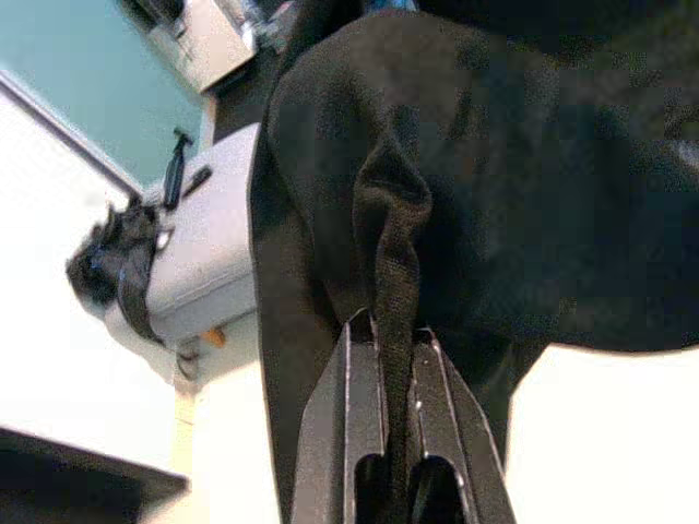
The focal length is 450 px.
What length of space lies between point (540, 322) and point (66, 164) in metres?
1.355

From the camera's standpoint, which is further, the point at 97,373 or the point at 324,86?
the point at 97,373

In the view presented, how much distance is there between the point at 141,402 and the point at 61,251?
39.8 centimetres

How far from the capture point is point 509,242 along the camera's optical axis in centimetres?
10.5

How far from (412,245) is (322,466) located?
4.3 cm

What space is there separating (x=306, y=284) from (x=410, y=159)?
0.055m

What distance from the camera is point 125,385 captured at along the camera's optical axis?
3.344ft

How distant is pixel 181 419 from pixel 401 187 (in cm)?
119.0

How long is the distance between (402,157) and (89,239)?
1.113m

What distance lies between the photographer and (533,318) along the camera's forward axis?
0.349ft

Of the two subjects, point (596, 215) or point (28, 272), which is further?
point (28, 272)

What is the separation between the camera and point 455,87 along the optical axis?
0.111 meters

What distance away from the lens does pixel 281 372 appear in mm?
128

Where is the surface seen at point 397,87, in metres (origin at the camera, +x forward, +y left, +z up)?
(0.108, -0.011, 0.042)

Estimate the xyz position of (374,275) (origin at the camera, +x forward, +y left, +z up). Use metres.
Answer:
(0.091, -0.004, -0.003)

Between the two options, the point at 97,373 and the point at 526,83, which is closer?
the point at 526,83

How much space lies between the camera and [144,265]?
3.320 feet

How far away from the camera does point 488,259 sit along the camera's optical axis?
0.103 metres

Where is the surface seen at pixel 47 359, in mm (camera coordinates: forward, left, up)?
(890, 617, -202)

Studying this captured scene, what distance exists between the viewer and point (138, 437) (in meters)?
0.992

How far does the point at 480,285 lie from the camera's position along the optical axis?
103 mm
